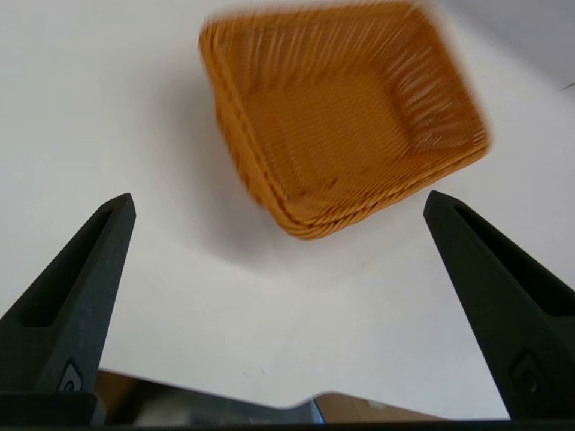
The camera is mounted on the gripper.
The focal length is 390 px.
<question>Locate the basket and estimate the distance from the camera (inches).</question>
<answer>(341, 114), 16.8 inches</answer>
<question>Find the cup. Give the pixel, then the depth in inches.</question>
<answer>Not in view.</answer>
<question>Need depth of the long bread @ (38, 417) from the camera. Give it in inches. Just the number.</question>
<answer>Long bread not found.</answer>
